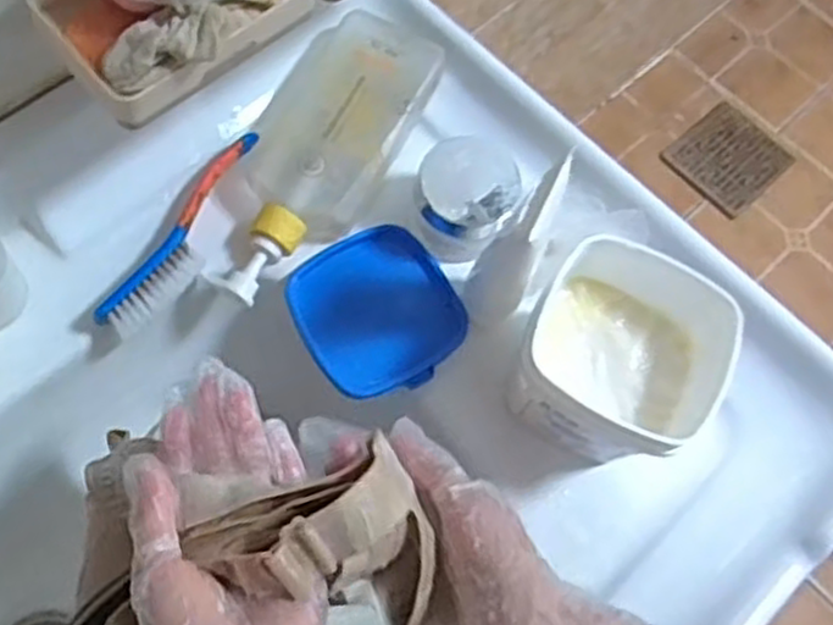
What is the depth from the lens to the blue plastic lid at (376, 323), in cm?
54.4
